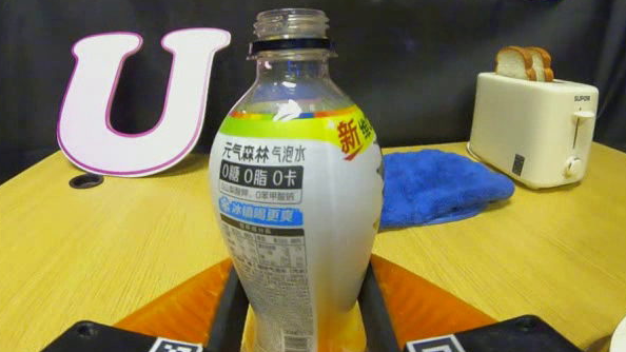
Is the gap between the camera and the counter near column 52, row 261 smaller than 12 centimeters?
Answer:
no
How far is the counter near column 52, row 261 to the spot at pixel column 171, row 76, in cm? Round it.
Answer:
They're about 35 centimeters apart.
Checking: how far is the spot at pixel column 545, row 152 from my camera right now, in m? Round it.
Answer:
That's 0.34 meters.
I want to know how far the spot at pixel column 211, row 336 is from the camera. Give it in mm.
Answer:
Its depth is about 86 millimeters.
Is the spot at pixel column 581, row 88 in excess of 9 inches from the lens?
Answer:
yes
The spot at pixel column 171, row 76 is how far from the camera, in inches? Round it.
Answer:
18 inches, roughly.
